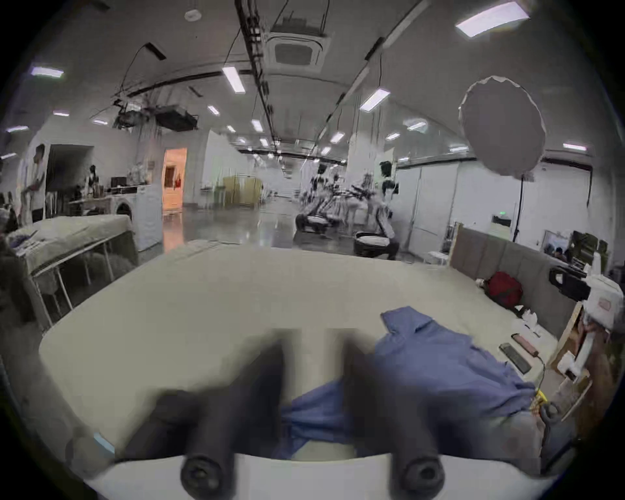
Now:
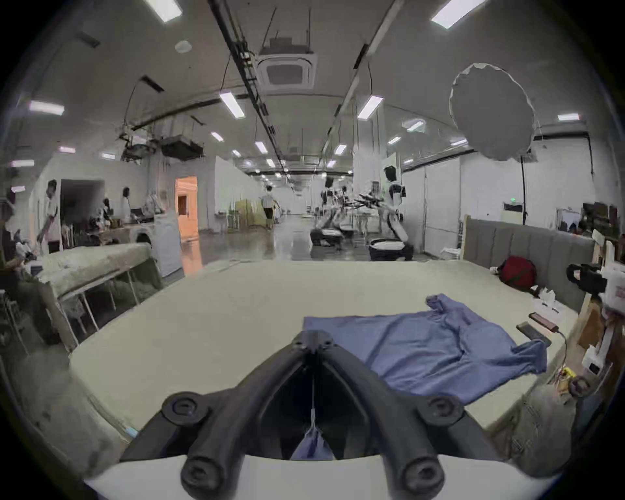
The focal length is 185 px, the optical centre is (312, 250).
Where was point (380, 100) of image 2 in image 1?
[386, 94]
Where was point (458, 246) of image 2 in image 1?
[444, 251]
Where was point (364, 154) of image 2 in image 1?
[360, 146]
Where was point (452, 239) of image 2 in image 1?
[438, 242]
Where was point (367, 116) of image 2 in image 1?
[370, 109]
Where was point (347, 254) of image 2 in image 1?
[330, 244]
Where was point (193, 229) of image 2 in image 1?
[177, 202]
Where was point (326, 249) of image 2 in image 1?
[310, 236]
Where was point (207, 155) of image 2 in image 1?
[200, 128]
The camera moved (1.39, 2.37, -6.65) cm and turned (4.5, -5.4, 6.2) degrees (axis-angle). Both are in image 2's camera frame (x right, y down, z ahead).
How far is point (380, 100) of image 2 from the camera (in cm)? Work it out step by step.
Same point in image 1: (386, 94)
Lens distortion: too large to triangulate
Depth ≈ 305.7 cm
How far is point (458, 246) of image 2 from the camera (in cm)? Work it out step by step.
Same point in image 1: (444, 251)
Lens distortion: too large to triangulate
Depth ≈ 244.7 cm
